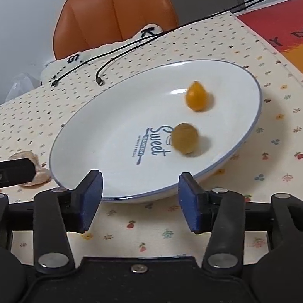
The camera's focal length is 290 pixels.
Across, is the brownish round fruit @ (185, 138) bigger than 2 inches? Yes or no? no
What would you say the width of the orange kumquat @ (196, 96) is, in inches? 1.0 inches
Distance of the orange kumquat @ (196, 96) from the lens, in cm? 28.2 centimeters
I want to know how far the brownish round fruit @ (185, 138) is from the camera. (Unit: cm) 24.1 centimeters
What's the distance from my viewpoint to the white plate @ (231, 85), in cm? 27.3 centimeters
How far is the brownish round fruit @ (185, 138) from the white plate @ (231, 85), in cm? 7.7 centimeters
